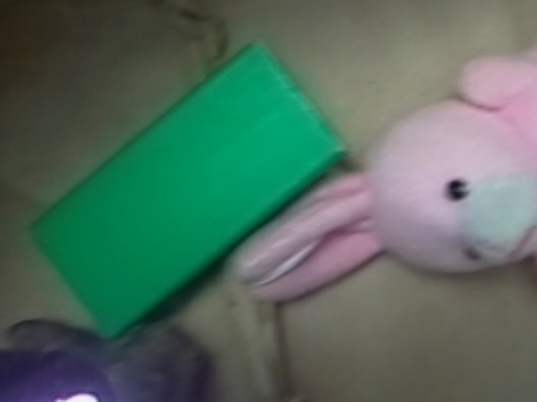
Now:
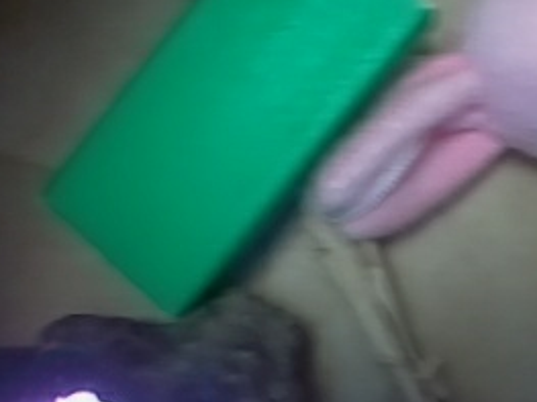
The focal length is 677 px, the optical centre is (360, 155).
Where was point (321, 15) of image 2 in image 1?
[262, 139]
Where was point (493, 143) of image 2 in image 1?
[375, 244]
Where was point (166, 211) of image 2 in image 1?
[121, 258]
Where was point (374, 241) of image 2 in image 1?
[273, 303]
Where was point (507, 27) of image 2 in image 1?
[394, 174]
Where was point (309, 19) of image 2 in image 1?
[252, 140]
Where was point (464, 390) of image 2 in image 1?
out of view
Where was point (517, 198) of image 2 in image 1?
[390, 284]
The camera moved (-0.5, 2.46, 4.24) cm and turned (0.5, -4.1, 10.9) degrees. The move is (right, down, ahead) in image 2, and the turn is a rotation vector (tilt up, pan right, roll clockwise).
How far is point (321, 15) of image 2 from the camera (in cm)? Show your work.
Same point in image 1: (262, 139)
Lens distortion: small
Without the rotation = (262, 139) rotated by (-0.5, 4.1, -10.9) degrees = (310, 159)
Disparity in y = 159 - 15 = 144 px
Pixels from centre = 159 - 155 = 4 px
Depth = (focal length * move down - pixels from centre * move ahead) / disparity = (677 * 2.46 - 4 * 4.24) / 144 = (1665.42 - 16.96) / 144 = 1648.46 / 144 = 11.4 cm
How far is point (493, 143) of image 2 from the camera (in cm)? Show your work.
Same point in image 1: (375, 244)
Lens distortion: small
Without the rotation = (375, 244) rotated by (-0.5, 4.1, -10.9) degrees = (441, 241)
Disparity in y = 241 - 143 = 98 px
Pixels from centre = 241 - 155 = 86 px
Depth = (focal length * move down - pixels from centre * move ahead) / disparity = (677 * 2.46 - 86 * 4.24) / 98 = (1665.42 - 364.64) / 98 = 1300.78 / 98 = 13.3 cm
